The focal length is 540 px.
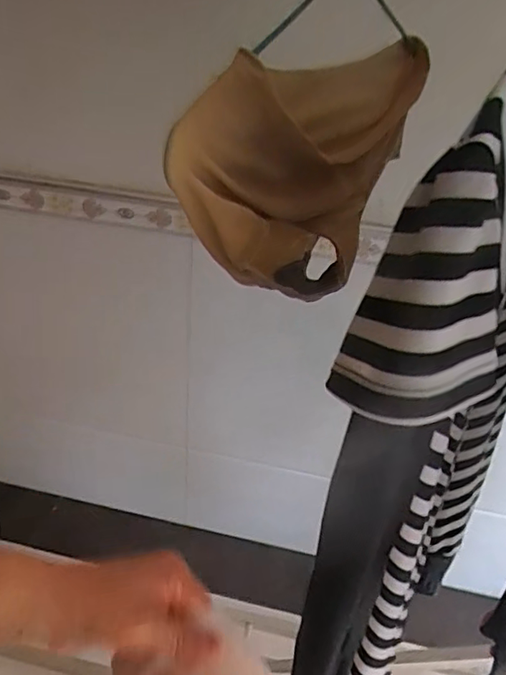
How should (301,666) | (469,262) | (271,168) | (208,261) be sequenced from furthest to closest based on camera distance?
(208,261), (301,666), (271,168), (469,262)

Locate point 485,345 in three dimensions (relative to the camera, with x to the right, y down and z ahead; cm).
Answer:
(11.5, 0.4, 26.7)

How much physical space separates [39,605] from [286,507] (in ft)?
4.94

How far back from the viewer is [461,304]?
24.5cm

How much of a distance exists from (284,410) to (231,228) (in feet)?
4.19

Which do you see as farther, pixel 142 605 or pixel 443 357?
pixel 142 605

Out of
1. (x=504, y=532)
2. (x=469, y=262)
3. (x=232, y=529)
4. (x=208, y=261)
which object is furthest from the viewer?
(x=232, y=529)

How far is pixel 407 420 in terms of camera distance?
0.852ft

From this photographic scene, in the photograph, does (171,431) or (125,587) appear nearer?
(125,587)

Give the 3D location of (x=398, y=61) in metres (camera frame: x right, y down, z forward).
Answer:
(0.125, -0.239, 0.466)

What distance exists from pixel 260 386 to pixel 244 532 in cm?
58.9

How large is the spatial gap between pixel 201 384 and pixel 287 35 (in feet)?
4.27

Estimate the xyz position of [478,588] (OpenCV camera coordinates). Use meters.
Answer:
(0.618, 0.689, 1.480)

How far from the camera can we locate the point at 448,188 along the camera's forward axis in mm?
228

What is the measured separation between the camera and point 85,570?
0.35m

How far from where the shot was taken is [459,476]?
621 millimetres

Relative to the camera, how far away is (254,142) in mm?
307

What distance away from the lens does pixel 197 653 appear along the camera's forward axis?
335 millimetres

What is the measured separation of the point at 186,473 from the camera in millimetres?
1675

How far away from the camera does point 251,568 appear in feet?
5.15

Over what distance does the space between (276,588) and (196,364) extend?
0.69 meters

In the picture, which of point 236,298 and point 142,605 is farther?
point 236,298

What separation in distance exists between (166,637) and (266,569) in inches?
52.66
